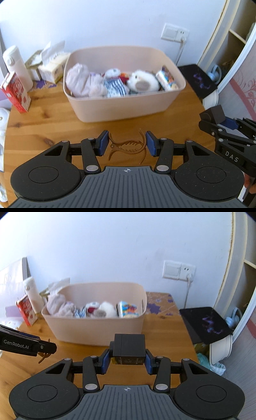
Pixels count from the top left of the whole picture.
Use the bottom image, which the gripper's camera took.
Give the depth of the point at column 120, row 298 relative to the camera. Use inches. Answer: Close to 17.0in.
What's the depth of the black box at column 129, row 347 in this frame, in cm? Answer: About 11.5cm from the camera.
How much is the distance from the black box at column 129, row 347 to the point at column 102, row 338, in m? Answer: My estimate is 0.194m.
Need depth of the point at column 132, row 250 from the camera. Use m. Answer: I'd estimate 0.466m.
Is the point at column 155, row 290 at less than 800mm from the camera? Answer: Yes.
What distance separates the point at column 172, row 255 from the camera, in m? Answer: Its depth is about 0.464m.
